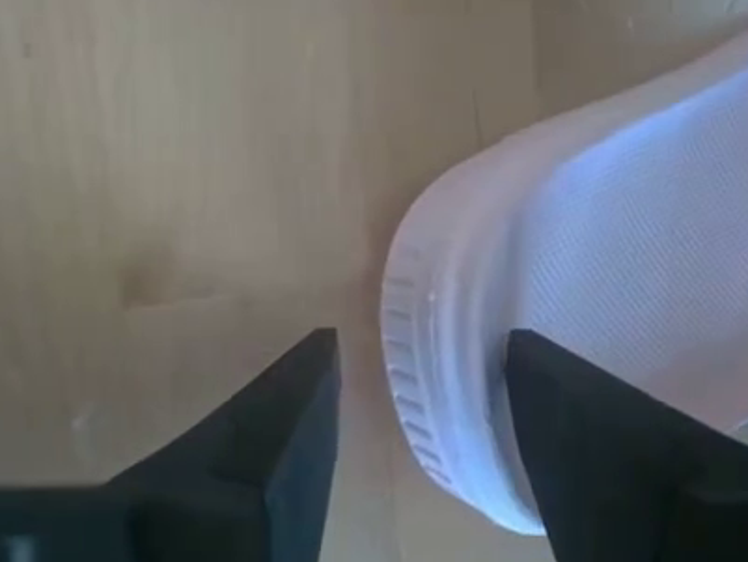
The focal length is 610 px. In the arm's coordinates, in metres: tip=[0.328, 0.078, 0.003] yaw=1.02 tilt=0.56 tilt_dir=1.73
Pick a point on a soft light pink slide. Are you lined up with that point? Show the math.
Soft light pink slide: pixel (679, 241)
Going straight down, the gripper lands at: (430, 361)
Offset right in the picture: about 0.074 m
Offset up in the picture: about 0.022 m
Picture right, in the arm's axes = (cos(yaw), sin(yaw)) = (cos(1.02), sin(1.02)) = (0.523, 0.852)
Picture up, in the arm's axes = (-sin(yaw), cos(yaw)) = (-0.852, 0.523)
Move = offset right * picture right + offset up * picture up = 0.074 * (0.523, 0.852) + 0.022 * (-0.852, 0.523) = (0.020, 0.075) m
Target = tip + move = (0.328, 0.078) + (0.020, 0.075) = (0.348, 0.153) m
Length of the move = sqrt(0.020^2 + 0.075^2) = 0.078 m
Lined up (within 0.02 m)? 0.078 >= 0.02, so no
